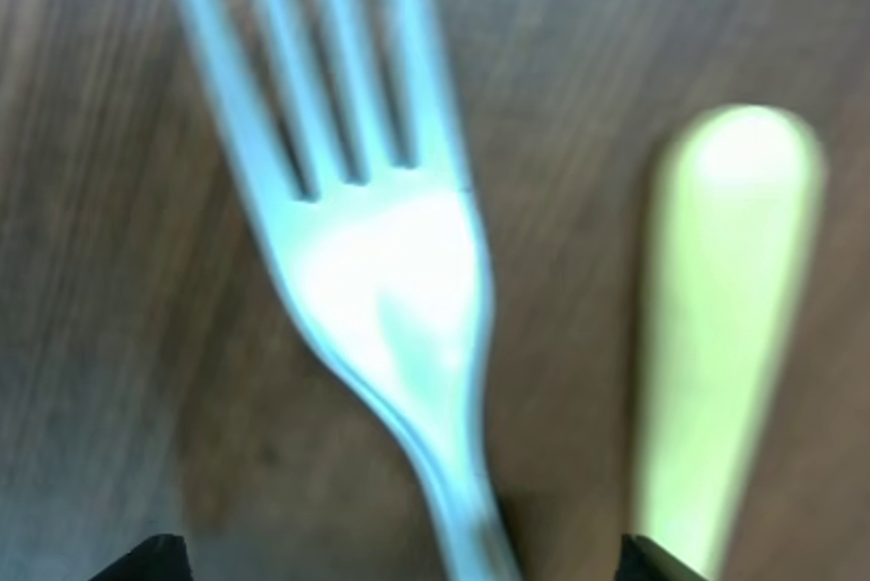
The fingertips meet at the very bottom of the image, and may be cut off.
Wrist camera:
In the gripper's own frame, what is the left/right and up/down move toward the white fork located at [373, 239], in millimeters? left 3 millimeters; up 41 millimeters
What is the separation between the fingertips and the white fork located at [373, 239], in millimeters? 45 millimeters
